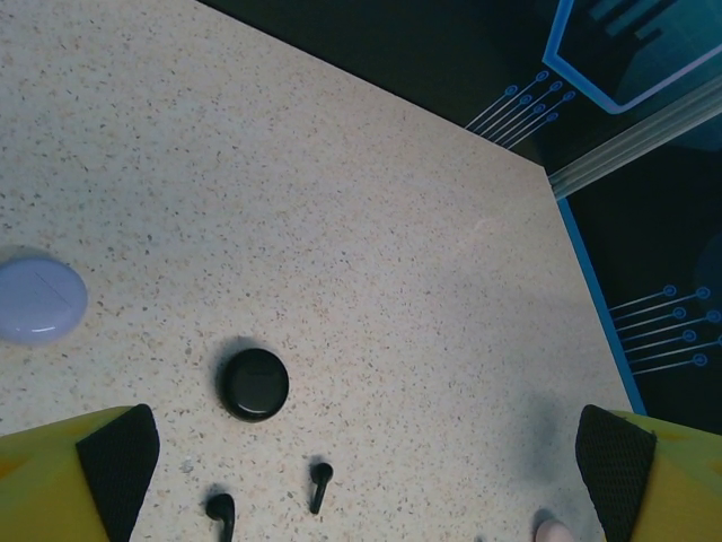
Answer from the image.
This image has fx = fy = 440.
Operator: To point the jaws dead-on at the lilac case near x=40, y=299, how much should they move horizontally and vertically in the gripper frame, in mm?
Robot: 177 to the left / 48 down
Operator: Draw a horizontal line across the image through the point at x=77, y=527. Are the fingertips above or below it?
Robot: above
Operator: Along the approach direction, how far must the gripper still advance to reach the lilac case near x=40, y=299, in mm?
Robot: 131
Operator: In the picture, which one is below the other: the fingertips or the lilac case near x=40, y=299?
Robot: the fingertips
